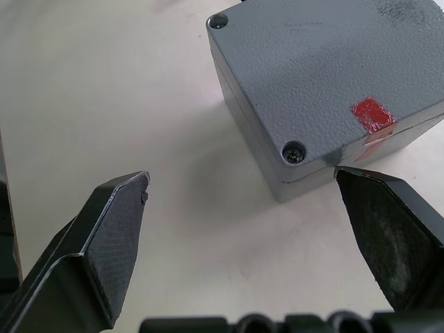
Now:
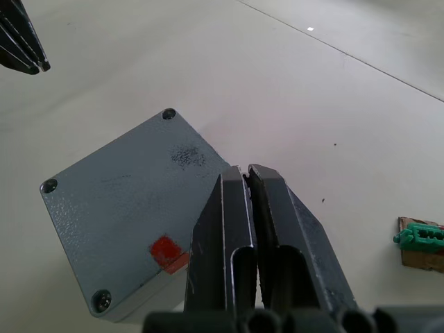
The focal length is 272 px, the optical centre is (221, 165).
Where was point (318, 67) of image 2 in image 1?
out of view
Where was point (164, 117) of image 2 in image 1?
out of view
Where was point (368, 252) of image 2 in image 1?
out of view
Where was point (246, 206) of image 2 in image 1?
on the gripper
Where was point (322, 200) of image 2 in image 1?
out of view
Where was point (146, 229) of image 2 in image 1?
[346, 87]
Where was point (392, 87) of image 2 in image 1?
out of view
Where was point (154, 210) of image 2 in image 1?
[355, 68]
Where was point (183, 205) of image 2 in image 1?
[396, 68]
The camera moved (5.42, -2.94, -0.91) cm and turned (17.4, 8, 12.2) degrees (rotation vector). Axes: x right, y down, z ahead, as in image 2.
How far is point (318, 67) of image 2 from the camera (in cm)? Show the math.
Same point in image 1: out of view, so can't triangulate
Estimated depth ≈ 23.3 cm
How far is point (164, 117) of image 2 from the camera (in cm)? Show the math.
Same point in image 1: out of view, so can't triangulate
Estimated depth ≈ 14.0 cm
